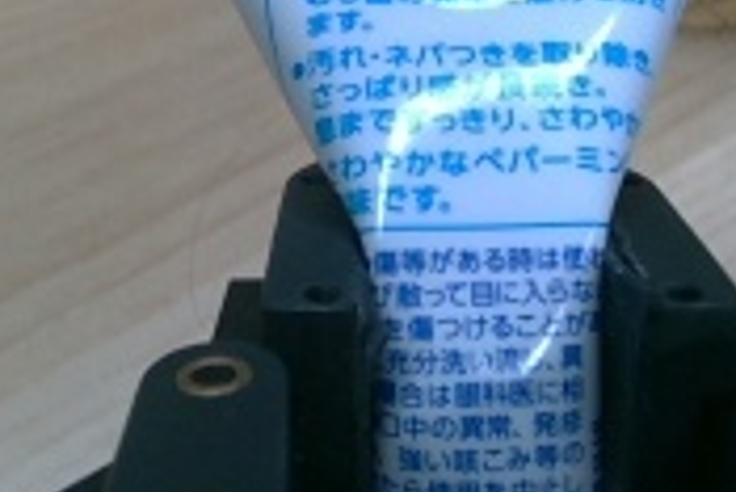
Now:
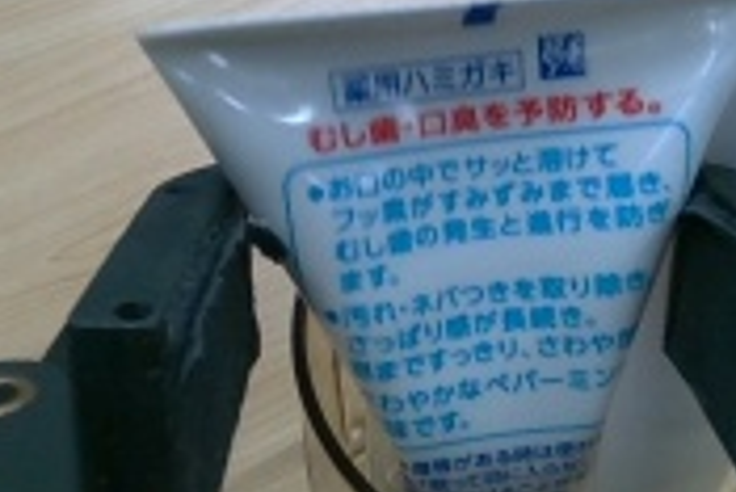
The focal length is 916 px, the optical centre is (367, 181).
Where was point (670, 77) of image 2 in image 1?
moved
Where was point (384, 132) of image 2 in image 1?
moved
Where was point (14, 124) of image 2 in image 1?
out of view
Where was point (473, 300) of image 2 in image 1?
moved
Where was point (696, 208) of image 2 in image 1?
on the gripper
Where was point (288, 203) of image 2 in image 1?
moved
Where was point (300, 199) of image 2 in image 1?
moved
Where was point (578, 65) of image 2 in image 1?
moved
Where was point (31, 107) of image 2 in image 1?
out of view
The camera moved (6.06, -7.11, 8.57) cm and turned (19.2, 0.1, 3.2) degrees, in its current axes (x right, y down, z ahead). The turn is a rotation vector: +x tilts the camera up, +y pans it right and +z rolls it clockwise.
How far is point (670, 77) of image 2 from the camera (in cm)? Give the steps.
In image 1: it moved, so can't triangulate
Estimated depth ≈ 8.6 cm
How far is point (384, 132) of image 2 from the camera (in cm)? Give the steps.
In image 1: it moved, so can't triangulate
Estimated depth ≈ 8.7 cm
